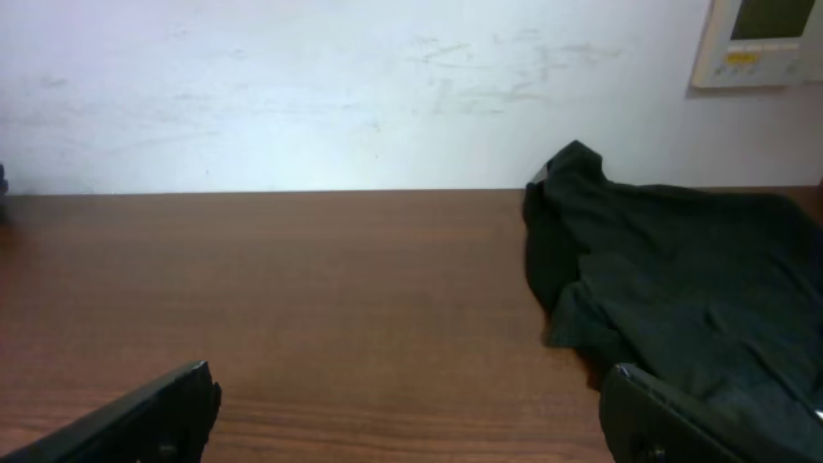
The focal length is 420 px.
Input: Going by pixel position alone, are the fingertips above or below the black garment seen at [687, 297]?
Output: below
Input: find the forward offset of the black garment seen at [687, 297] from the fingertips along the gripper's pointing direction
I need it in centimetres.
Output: 21.2 centimeters
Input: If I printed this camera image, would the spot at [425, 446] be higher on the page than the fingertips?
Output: no
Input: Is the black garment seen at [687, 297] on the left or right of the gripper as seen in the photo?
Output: right
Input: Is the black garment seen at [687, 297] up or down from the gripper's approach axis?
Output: down
